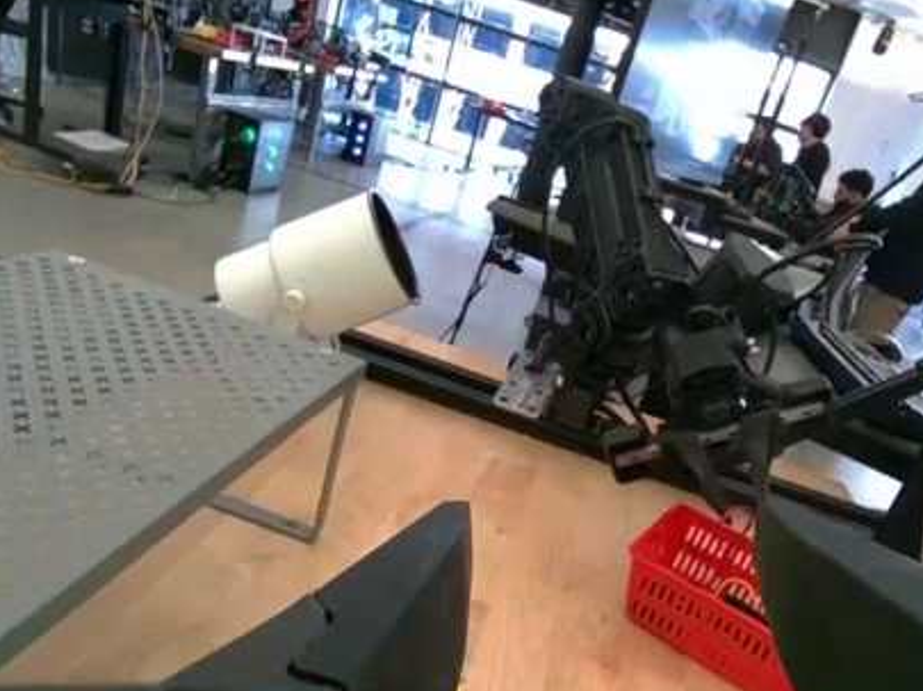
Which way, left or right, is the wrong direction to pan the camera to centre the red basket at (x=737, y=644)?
left

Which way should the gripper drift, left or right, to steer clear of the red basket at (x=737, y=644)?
left

